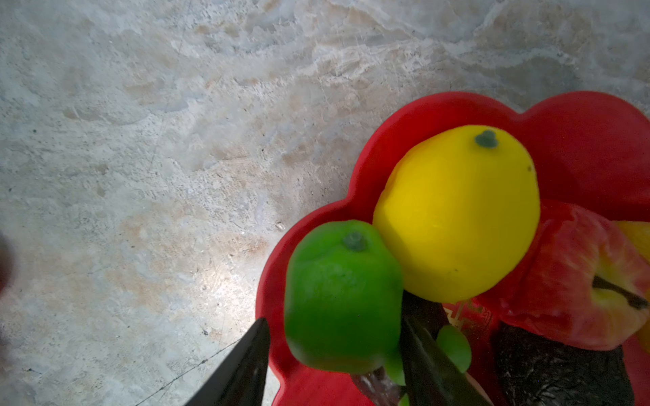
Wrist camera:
Q: Is the gripper located left or right of the fruit bowl located at column 583, row 133 in the camera view?
Options: right | left
A: left
Q: The lemon located at column 457, row 215 doesn't move. Which way, right or left, does the fruit bowl located at column 583, row 133 need to travel in the image to reach it?
Options: right | left
A: left
Q: Answer farther or closer: relative to the camera, which way must the lemon located at column 457, row 215 move to reach the fruit bowl located at column 583, row 133?
Options: farther | closer
A: farther
Q: Image-space vertical direction needed to move the lemon located at column 457, row 215 onto the fruit bowl located at column 583, row 133: up or down?
Options: up | down
A: up
